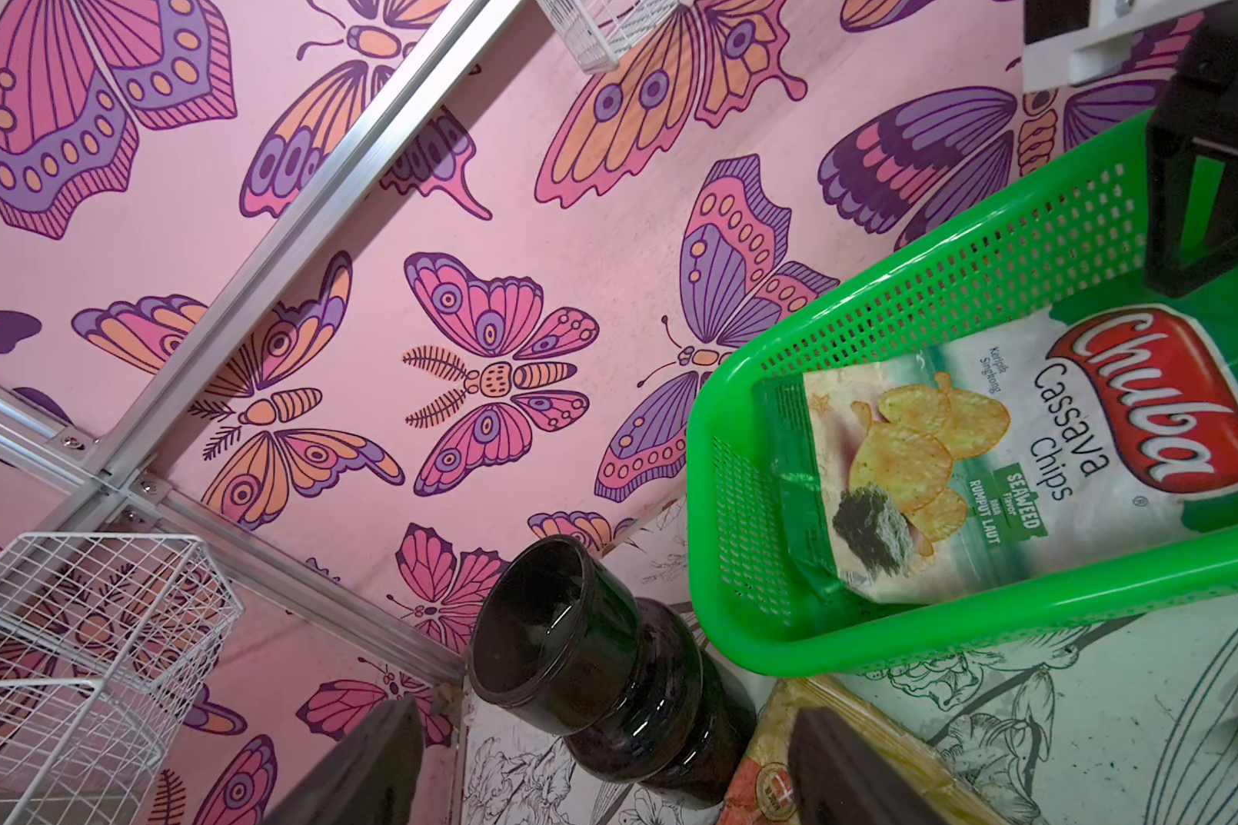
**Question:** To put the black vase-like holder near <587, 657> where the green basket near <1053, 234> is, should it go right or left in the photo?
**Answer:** Right

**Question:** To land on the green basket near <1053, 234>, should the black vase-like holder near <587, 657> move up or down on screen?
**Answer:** Up

